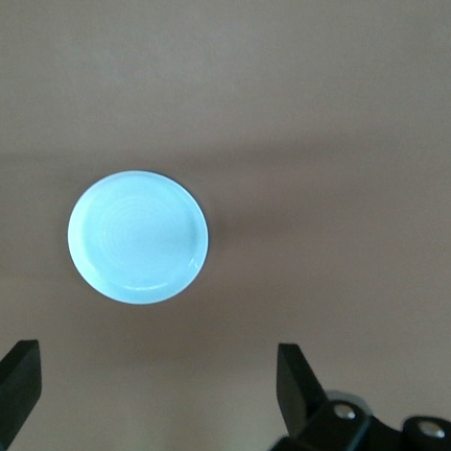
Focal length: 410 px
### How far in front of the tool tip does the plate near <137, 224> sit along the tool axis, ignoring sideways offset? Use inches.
15.1in

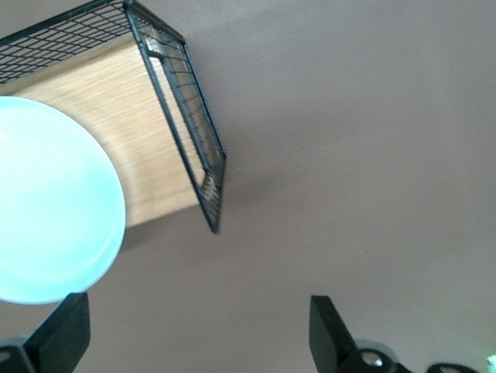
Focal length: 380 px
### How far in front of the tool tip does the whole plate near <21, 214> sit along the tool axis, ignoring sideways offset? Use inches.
6.9in

